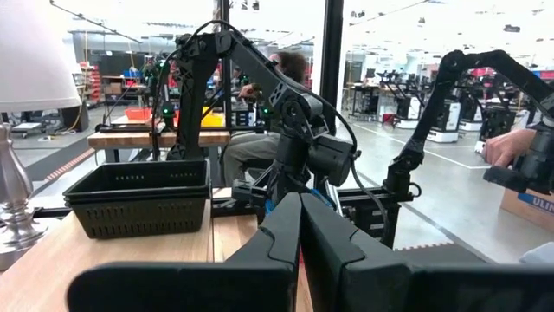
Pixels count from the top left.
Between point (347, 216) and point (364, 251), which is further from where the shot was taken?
point (347, 216)

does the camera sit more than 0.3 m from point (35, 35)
yes

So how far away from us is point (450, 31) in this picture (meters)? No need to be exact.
5.17 m

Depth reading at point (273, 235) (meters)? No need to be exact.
0.07 m

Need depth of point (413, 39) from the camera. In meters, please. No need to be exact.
5.32 m

